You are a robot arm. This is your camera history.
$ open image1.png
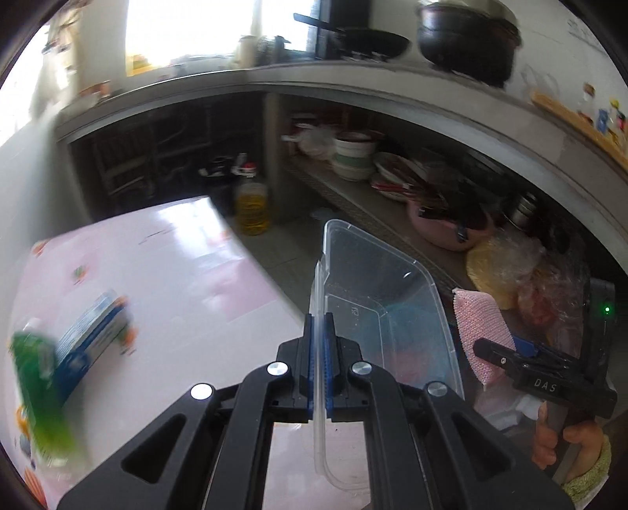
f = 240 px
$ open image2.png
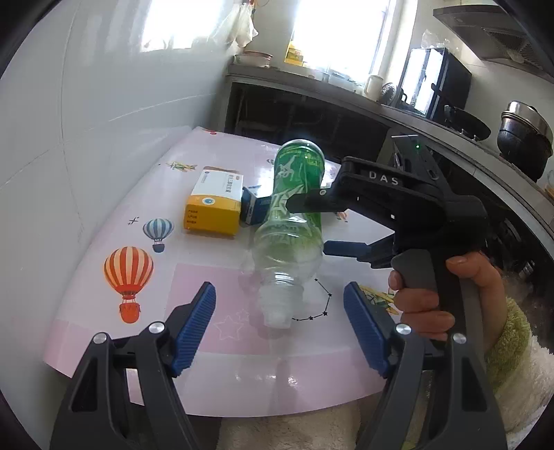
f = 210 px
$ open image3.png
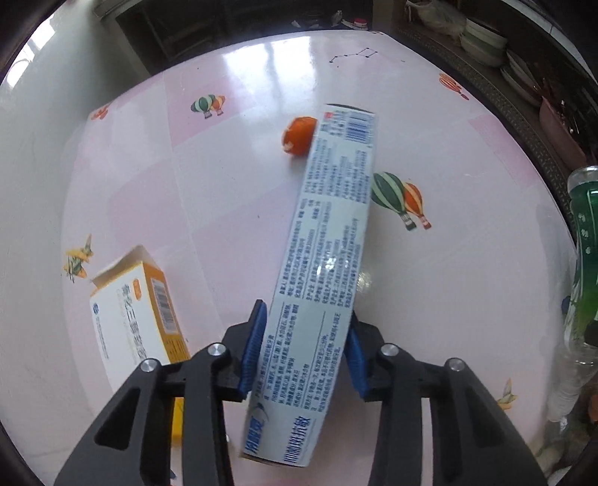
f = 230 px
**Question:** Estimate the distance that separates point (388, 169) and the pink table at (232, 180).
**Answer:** about 0.120 m

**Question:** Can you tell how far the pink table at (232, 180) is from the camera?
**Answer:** about 0.168 m

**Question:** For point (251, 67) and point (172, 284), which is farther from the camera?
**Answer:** point (251, 67)

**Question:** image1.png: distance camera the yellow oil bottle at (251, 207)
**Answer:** about 1.078 m

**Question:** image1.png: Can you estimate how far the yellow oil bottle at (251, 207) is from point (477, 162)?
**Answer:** about 0.946 m

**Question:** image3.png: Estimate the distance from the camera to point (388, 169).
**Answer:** about 0.158 m

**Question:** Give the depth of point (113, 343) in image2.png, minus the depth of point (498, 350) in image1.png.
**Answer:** -0.102 m

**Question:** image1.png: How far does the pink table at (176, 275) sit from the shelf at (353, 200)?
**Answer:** about 0.561 m

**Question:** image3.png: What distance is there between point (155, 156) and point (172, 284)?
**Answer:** about 0.138 m

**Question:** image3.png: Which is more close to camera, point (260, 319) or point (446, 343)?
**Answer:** point (260, 319)

